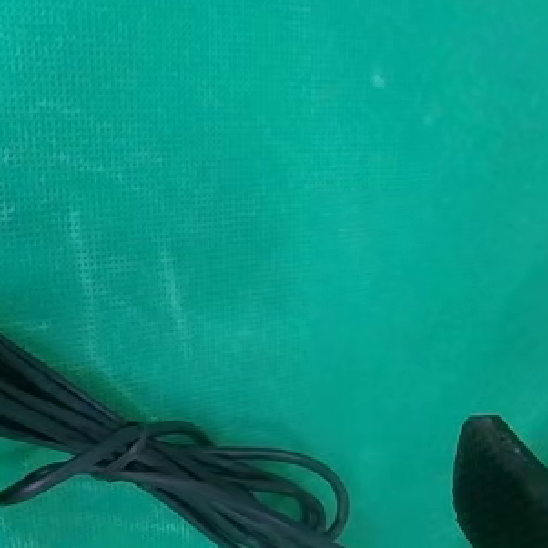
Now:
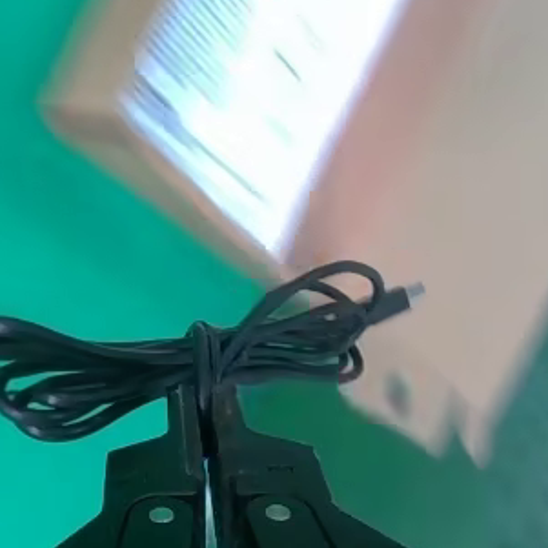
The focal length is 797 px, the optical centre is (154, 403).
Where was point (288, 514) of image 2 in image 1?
on the gripper
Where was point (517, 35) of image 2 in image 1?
out of view
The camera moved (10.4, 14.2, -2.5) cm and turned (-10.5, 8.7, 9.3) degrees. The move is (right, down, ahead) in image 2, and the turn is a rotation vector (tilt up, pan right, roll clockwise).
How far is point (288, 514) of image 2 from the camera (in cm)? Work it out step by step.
In image 1: it moves with the camera, so can't triangulate
Depth ≈ 11.3 cm
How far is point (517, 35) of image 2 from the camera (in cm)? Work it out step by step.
In image 1: out of view, so can't triangulate
Depth ≈ 44.1 cm
